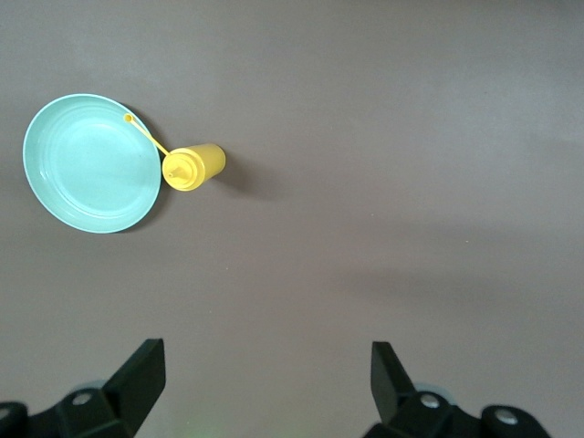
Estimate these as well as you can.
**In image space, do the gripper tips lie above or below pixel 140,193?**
The gripper tips appear below pixel 140,193 in the image.

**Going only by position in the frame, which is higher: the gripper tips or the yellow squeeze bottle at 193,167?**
The yellow squeeze bottle at 193,167 is higher in the frame.

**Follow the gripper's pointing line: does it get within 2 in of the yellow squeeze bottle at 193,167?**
No.

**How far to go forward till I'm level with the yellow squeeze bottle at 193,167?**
It's 0.240 m.

